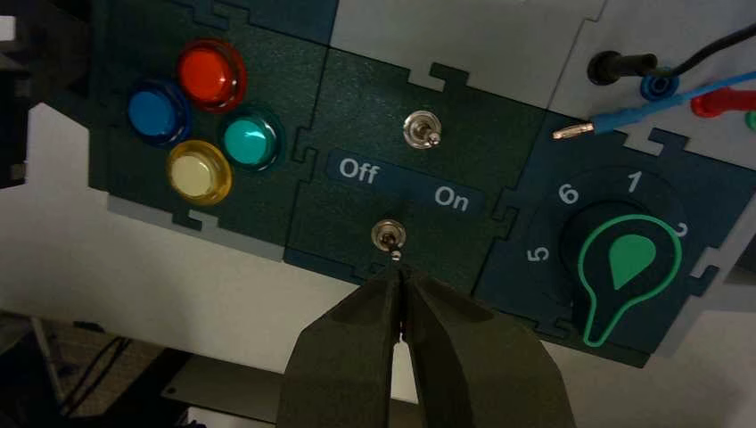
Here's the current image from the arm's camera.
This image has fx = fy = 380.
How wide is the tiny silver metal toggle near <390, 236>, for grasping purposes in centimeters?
Approximately 1.7 cm.
